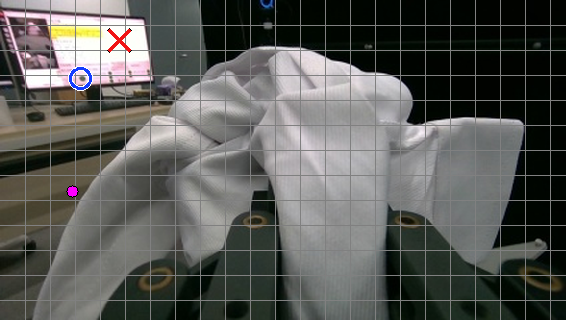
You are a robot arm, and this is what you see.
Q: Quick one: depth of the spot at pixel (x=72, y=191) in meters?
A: 1.25 m
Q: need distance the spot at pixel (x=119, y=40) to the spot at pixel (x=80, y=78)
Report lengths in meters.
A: 0.29 m
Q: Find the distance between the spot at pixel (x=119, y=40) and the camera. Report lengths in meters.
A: 1.59 m
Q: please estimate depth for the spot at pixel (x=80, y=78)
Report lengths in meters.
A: 1.52 m
